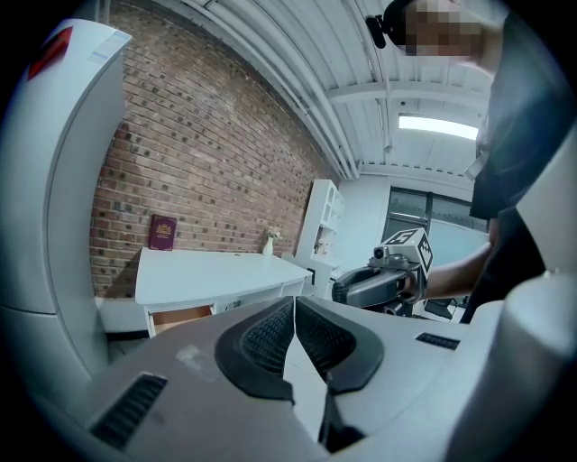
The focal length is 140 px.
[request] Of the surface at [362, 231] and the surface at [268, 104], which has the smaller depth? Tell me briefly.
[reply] the surface at [268, 104]
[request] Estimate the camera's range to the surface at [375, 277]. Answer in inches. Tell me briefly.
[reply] 6.7 inches or so.
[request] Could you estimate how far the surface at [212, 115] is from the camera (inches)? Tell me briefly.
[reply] About 29.4 inches.
